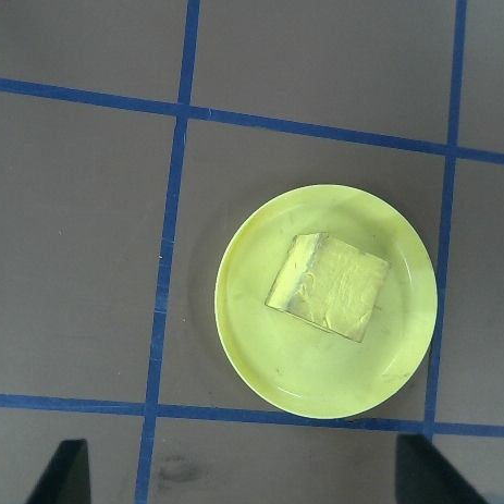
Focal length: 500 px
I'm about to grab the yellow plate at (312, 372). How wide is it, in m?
Maybe 0.183 metres.
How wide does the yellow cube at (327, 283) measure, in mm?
Just about 74 millimetres.
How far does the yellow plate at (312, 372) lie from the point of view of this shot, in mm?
Close to 408 millimetres.
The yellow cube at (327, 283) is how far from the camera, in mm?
I'd say 351 millimetres.
